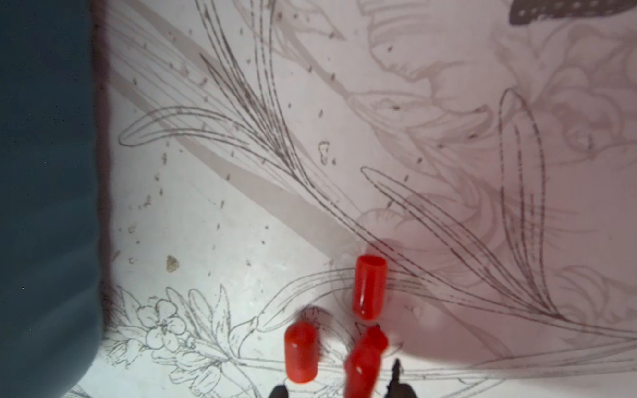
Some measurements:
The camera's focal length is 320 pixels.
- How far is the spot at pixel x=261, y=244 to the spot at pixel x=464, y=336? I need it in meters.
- 0.07 meters.
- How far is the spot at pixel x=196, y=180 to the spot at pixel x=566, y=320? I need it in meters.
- 0.12 meters.
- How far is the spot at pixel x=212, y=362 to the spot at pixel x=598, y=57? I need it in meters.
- 0.15 meters.
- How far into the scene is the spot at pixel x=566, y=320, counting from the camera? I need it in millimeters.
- 89 millimeters.
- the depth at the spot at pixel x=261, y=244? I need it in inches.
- 4 inches.
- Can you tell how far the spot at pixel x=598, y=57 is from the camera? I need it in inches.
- 3 inches.
